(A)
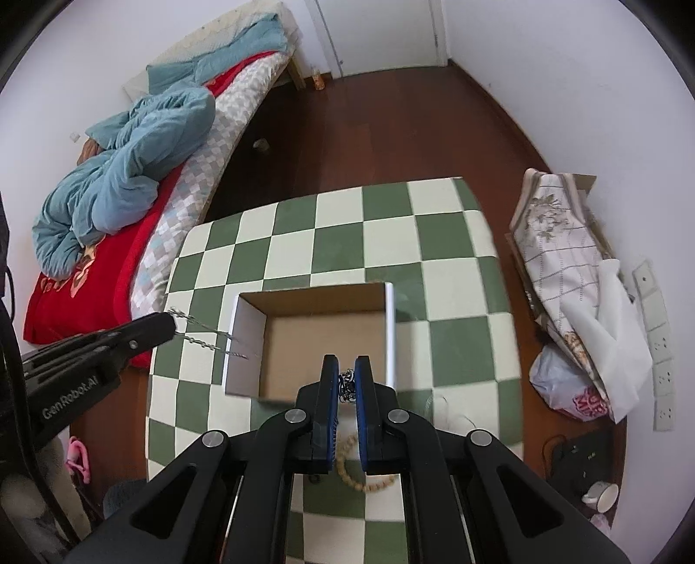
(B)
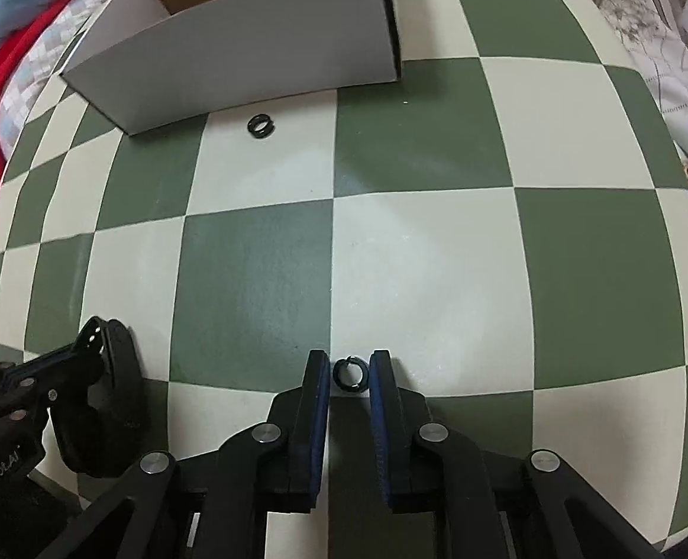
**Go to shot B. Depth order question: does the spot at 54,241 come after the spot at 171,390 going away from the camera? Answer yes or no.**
yes

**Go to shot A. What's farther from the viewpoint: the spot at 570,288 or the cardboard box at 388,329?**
the spot at 570,288

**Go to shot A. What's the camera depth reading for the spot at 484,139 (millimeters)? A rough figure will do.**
approximately 1006 millimeters

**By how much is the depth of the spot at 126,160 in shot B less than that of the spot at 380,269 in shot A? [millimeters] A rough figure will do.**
157 millimeters

